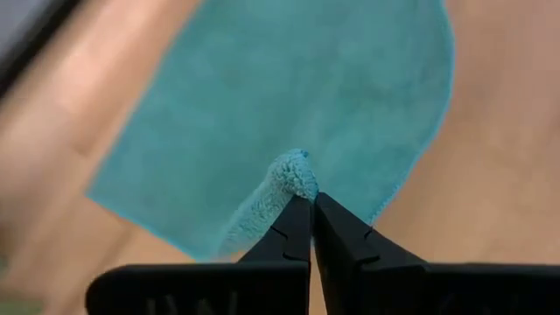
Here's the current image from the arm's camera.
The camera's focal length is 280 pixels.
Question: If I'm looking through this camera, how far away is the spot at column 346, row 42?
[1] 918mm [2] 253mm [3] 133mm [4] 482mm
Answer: [2] 253mm

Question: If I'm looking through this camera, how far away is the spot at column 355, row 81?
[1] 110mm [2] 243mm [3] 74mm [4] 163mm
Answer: [2] 243mm

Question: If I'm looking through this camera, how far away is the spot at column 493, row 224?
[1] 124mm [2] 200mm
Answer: [2] 200mm

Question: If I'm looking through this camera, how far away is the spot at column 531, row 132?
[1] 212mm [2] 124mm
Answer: [1] 212mm

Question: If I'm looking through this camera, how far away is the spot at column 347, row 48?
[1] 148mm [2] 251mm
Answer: [2] 251mm

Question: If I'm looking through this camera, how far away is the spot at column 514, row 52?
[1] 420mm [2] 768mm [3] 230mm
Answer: [3] 230mm

